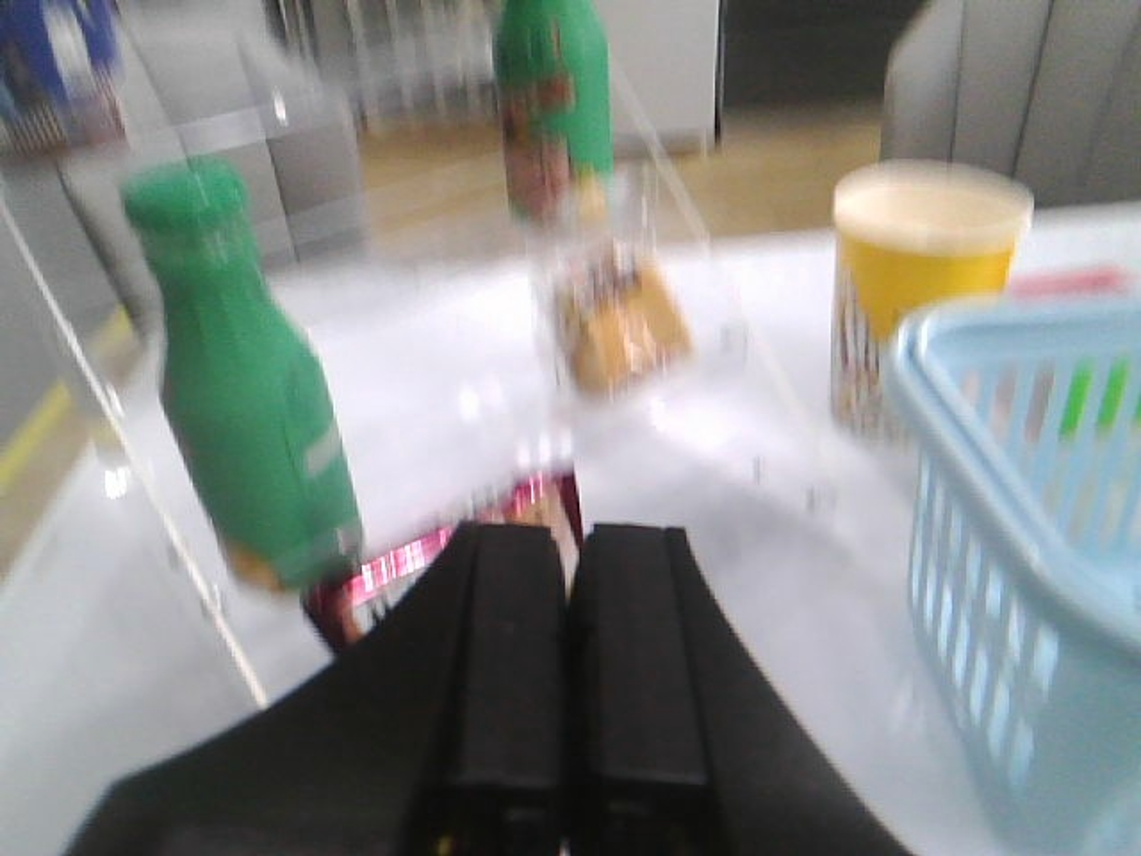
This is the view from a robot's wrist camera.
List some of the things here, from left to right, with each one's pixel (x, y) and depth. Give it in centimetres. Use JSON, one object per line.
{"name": "green bottle", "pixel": [245, 398], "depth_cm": 34.6}
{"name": "green bottle", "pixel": [549, 56], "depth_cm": 46.8}
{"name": "brown snack package", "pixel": [621, 323], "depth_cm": 50.8}
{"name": "yellow cup", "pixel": [963, 275], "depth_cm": 53.3}
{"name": "light blue plastic basket", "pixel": [1026, 575], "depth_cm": 29.5}

